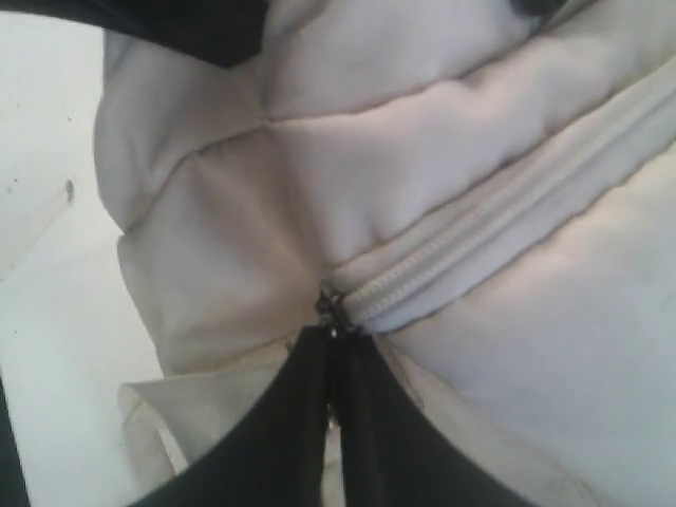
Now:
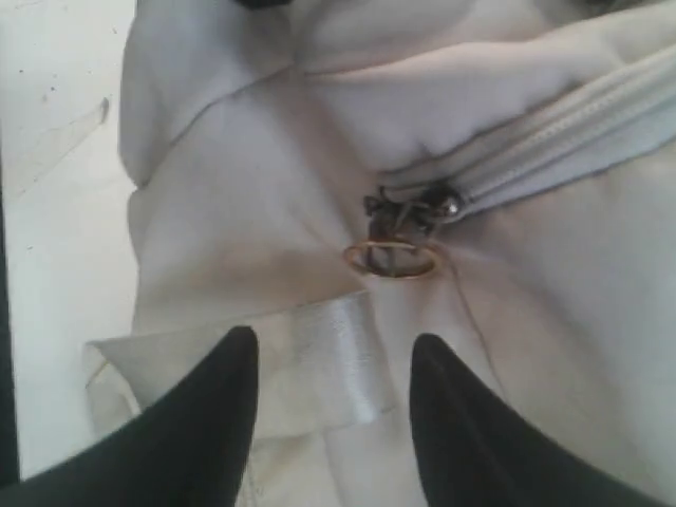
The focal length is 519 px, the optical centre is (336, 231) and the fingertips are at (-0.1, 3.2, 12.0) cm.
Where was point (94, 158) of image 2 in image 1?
[68, 237]
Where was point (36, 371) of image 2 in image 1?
[49, 443]
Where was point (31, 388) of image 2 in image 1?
[44, 460]
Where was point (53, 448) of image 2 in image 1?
out of view
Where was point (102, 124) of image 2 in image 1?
[70, 204]
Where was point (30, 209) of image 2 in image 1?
[13, 294]
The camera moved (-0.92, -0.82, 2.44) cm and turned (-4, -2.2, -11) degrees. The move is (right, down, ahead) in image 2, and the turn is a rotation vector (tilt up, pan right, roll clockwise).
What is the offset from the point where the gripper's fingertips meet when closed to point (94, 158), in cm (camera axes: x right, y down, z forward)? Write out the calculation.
Same point in image 1: (68, 237)
Lens distortion: small
With the camera's turn undone = (68, 237) rotated by (4, 2.2, 11) degrees = (99, 152)
Disparity in y = 152 − 158 = -6 px, too small to triangulate
Estimated depth ≈ 31.7 cm
Right of the camera ≈ -14.6 cm
Down from the camera ≈ -4.4 cm
Offset = (right, down, depth) − fingertips = (-14.6, -4.4, 31.7) − (-0.1, 3.2, 12.0) = (-14.5, -7.6, 19.7) cm
Would closing now pinch that exact spot? no
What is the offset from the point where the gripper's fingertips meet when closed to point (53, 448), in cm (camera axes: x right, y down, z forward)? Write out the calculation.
Same point in image 1: out of view, so can't triangulate
Estimated depth ≈ 27.7 cm
Right of the camera ≈ -14.9 cm
Down from the camera ≈ 11.5 cm
Offset = (right, down, depth) − fingertips = (-14.9, 11.5, 27.7) − (-0.1, 3.2, 12.0) = (-14.8, 8.3, 15.7) cm
Would closing now pinch that exact spot? no
